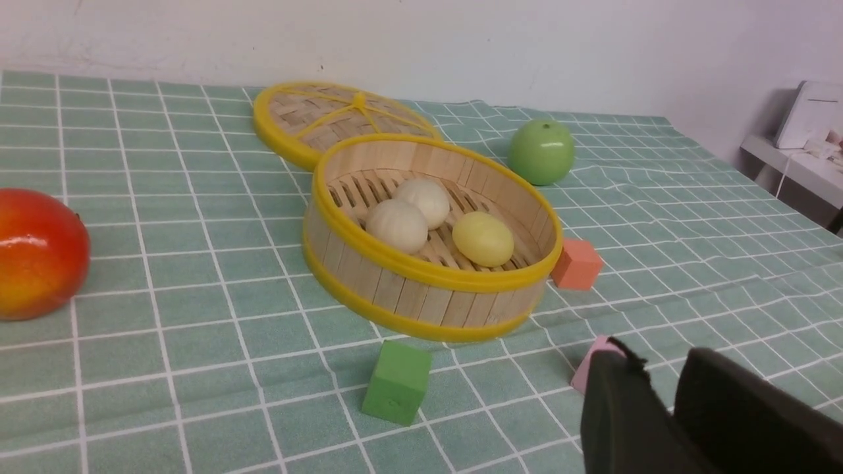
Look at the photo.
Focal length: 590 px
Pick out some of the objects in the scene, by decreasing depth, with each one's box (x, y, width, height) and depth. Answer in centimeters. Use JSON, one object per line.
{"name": "white electronic device", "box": [775, 81, 68, 68], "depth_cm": 128.3}
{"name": "bamboo steamer lid", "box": [254, 82, 187, 89], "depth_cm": 65.1}
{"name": "orange block", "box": [551, 239, 52, 51], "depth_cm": 54.7}
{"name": "yellow dumpling", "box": [452, 211, 62, 56], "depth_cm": 49.0}
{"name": "bamboo steamer basket", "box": [302, 134, 260, 208], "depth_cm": 42.8}
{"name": "green block", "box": [362, 340, 70, 86], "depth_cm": 36.4}
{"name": "red apple", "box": [0, 188, 90, 133], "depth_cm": 33.9}

